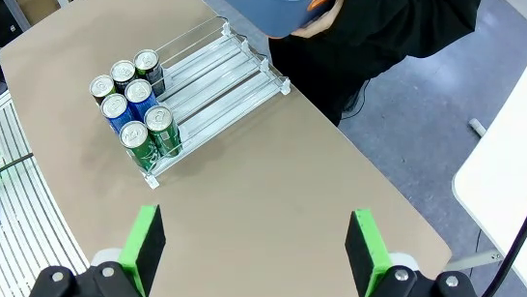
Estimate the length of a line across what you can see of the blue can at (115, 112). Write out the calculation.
True size ≈ 4.7 cm
Edges: (107, 119), (128, 104)
Size in the image = sqrt((128 - 107)^2 + (119 - 104)^2) = 26 px
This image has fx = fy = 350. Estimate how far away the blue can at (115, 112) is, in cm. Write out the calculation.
Distance = focal length * true size / size in the image = 350 * 4.7 / 26 = 63.3 cm
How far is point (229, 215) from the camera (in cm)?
66.3
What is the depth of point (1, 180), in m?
0.80
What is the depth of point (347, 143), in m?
0.74
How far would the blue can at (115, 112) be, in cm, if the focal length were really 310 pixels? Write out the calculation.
Distance = focal length * true size / size in the image = 310 * 4.7 / 26 = 56.0 cm
